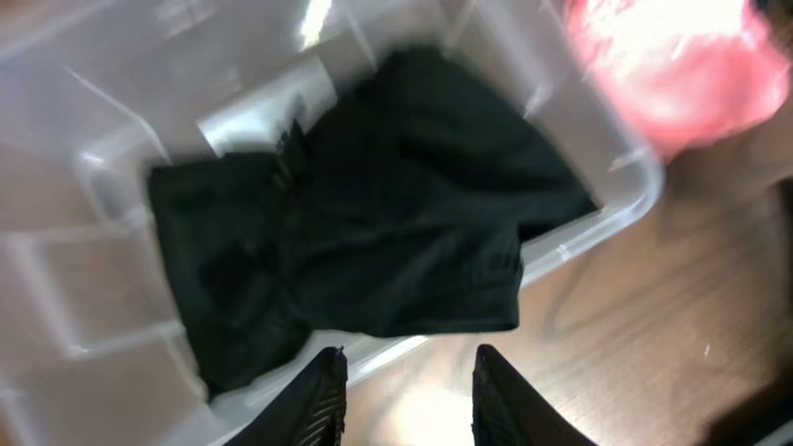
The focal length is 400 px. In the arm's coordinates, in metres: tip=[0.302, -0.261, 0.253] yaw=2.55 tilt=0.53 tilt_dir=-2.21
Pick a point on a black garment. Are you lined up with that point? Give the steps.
Black garment: at (345, 234)
Going straight down, the gripper lands at: (390, 296)
Gap right in the image ~ -0.032 m
Gap up in the image ~ 0.040 m
Image right, in the arm's axes = (cos(yaw), sin(yaw)) = (cos(2.55), sin(2.55)) = (-0.830, 0.558)
Image up, in the arm's axes = (-sin(yaw), cos(yaw)) = (-0.558, -0.830)
Move = gap right * image right + gap up * image up = -0.032 * (-0.830, 0.558) + 0.040 * (-0.558, -0.830) = (0.004, -0.051) m
Target = tip + move = (0.302, -0.261) + (0.004, -0.051) = (0.306, -0.312) m
Length of the move = sqrt(0.004**2 + (-0.051)**2) = 0.051 m
Lined up (within 0.02 m)? 0.051 >= 0.02, so no
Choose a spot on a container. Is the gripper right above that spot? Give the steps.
Container: at (144, 81)
Going straight down, the gripper lands at: (390, 296)
Gap right in the image ~ -0.184 m
Gap up in the image ~ 0.154 m
Image right, in the arm's axes = (cos(yaw), sin(yaw)) = (cos(2.55), sin(2.55)) = (-0.830, 0.558)
Image up, in the arm's axes = (-sin(yaw), cos(yaw)) = (-0.558, -0.830)
Move = gap right * image right + gap up * image up = -0.184 * (-0.830, 0.558) + 0.154 * (-0.558, -0.830) = (0.067, -0.230) m
Target = tip + move = (0.302, -0.261) + (0.067, -0.230) = (0.369, -0.491) m
Length of the move = sqrt(0.067**2 + (-0.230)**2) = 0.240 m
Lined up (within 0.02 m)? 0.240 >= 0.02, so no
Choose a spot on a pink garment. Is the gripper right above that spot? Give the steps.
Pink garment: at (684, 60)
Going straight down, the gripper lands at: (390, 296)
Gap right in the image ~ 0.238 m
Gap up in the image ~ 0.185 m
Image right, in the arm's axes = (cos(yaw), sin(yaw)) = (cos(2.55), sin(2.55)) = (-0.830, 0.558)
Image up, in the arm's axes = (-sin(yaw), cos(yaw)) = (-0.558, -0.830)
Move = gap right * image right + gap up * image up = 0.238 * (-0.830, 0.558) + 0.185 * (-0.558, -0.830) = (-0.301, -0.021) m
Target = tip + move = (0.302, -0.261) + (-0.301, -0.021) = (0.001, -0.282) m
Length of the move = sqrt((-0.301)**2 + (-0.021)**2) = 0.302 m
Lined up (within 0.02 m)? 0.302 >= 0.02, so no
